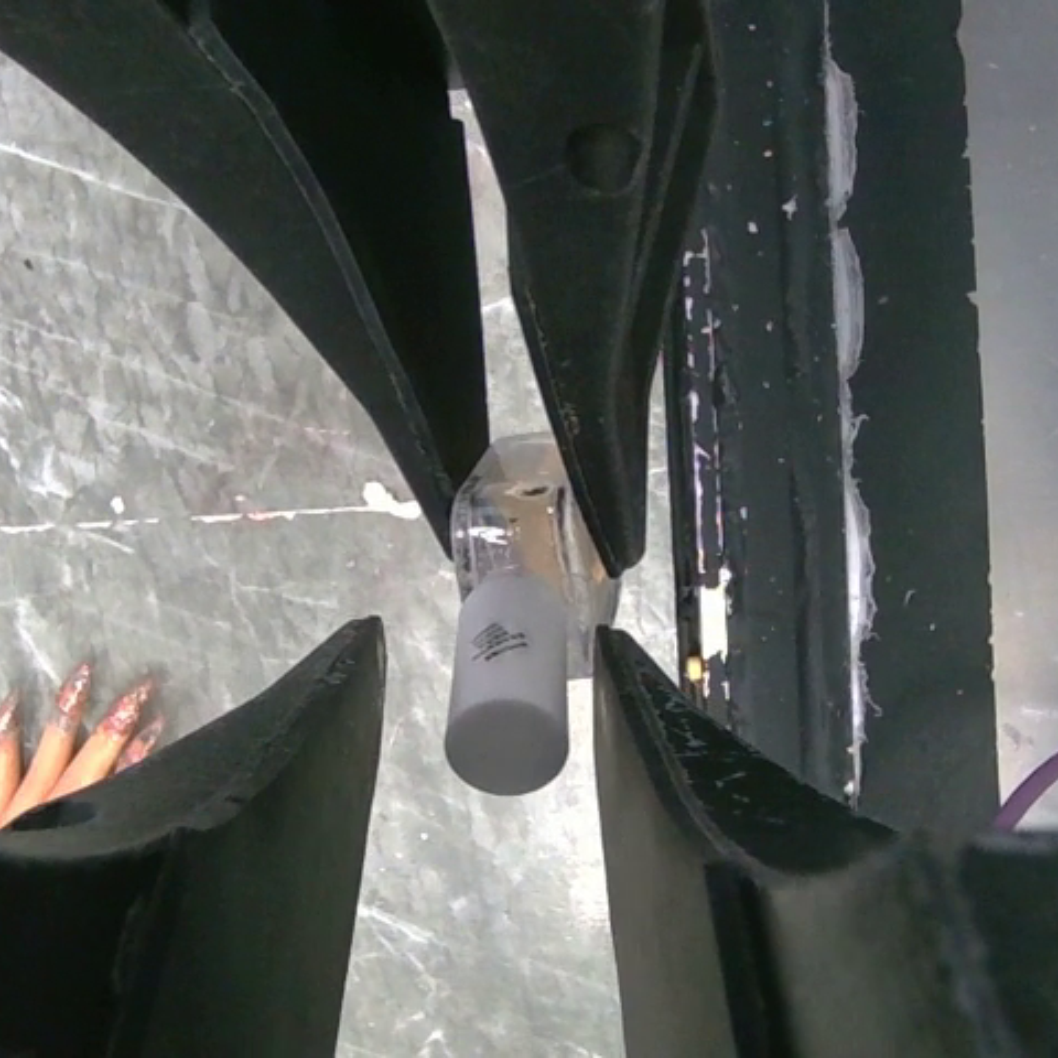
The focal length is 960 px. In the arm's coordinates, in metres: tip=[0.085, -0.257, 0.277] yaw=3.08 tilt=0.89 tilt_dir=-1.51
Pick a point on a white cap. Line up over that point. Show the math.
White cap: at (510, 710)
Where the gripper would land: (489, 646)
Offset right in the picture ≈ 0.009 m
Offset up in the picture ≈ -0.003 m
Picture right, in the arm's axes = (cos(yaw), sin(yaw)) = (cos(3.08), sin(3.08)) = (-0.998, 0.062)
Picture up, in the arm's axes = (-sin(yaw), cos(yaw)) = (-0.062, -0.998)
Move = offset right · picture right + offset up · picture up = 0.009 · (-0.998, 0.062) + (-0.003) · (-0.062, -0.998) = (-0.009, 0.004) m
Goal = tip + move = (0.085, -0.257) + (-0.009, 0.004) = (0.076, -0.253) m
Distance to move = √((-0.009)² + 0.004²) = 0.010 m
Already lined up (within 0.02 m)? 0.010 < 0.02, so yes
